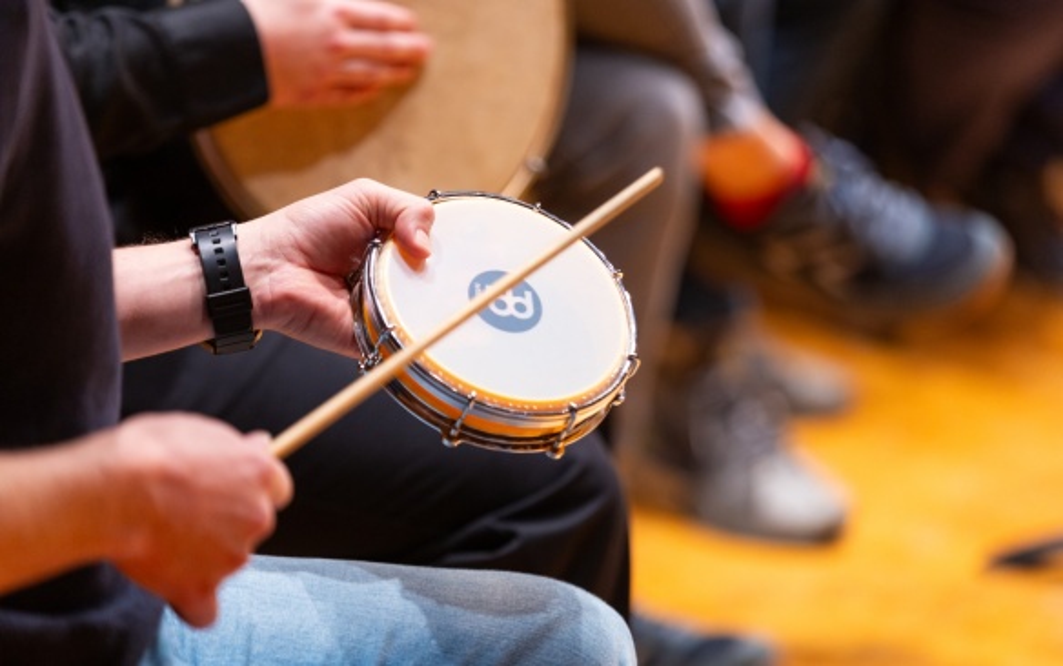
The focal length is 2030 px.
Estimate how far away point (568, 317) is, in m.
1.110
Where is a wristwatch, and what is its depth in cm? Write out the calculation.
Pixel: (224, 288)
Opposite edges: (212, 224), (237, 350)
Span in the image = √((237 - 212)² + (350 - 224)²) = 128 px
True span ≈ 7.1 cm
Distance = focal length × true span / span in the image = 2030 × 7.1 / 128 = 112.6 cm
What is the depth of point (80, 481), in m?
0.896
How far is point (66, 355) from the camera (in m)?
1.034
